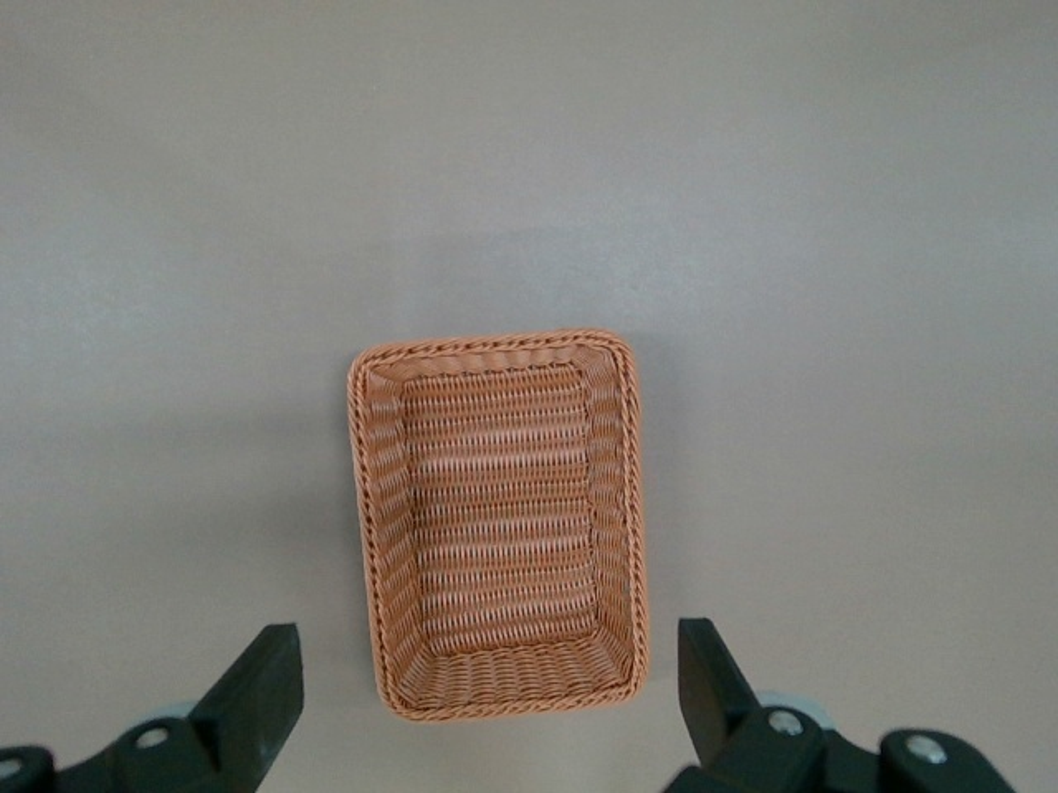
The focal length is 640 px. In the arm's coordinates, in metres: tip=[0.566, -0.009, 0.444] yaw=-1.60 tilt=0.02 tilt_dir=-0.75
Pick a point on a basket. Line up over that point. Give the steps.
Basket: at (498, 441)
Spot straight below the gripper: (509, 417)
Error right in the picture ≈ -0.010 m
Error up in the picture ≈ -0.023 m
Picture right, in the arm's axes = (cos(yaw), sin(yaw)) = (cos(-1.60), sin(-1.60)) = (-0.029, -1.000)
Picture up, in the arm's axes = (-sin(yaw), cos(yaw)) = (1.000, -0.029)
Move = error right · picture right + error up · picture up = -0.010 · (-0.029, -1.000) + (-0.023) · (1.000, -0.029) = (-0.023, 0.011) m
New position = tip + move = (0.566, -0.009) + (-0.023, 0.011) = (0.543, 0.002) m
Length of the move = √((-0.023)² + 0.011²) = 0.025 m
Lined up already (within 0.02 m)? 0.025 ≥ 0.02, so no
